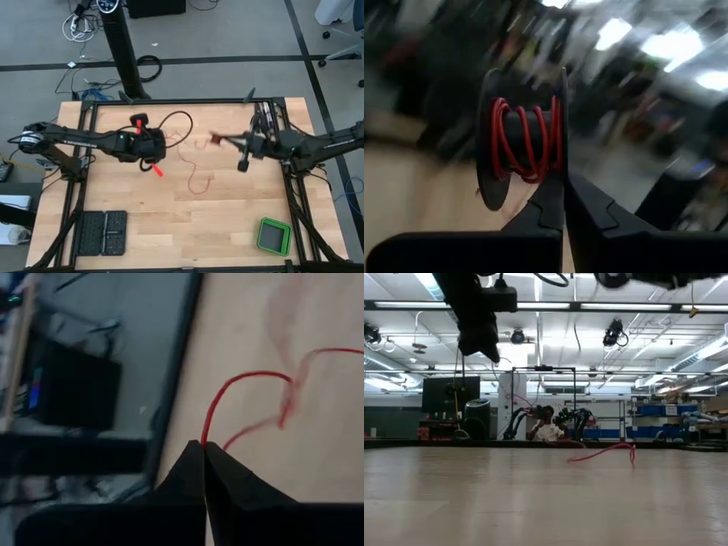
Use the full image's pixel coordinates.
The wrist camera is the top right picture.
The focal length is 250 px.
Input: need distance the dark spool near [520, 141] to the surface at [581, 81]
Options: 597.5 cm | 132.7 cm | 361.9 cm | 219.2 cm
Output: 361.9 cm
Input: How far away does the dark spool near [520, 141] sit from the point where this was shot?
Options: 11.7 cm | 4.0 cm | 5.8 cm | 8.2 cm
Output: 11.7 cm
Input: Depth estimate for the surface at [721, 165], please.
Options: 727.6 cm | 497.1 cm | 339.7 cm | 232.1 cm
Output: 232.1 cm
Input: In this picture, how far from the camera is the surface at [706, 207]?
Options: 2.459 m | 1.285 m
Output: 2.459 m
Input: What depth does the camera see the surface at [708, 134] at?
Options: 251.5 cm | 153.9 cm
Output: 251.5 cm
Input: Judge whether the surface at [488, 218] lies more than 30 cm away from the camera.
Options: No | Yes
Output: Yes
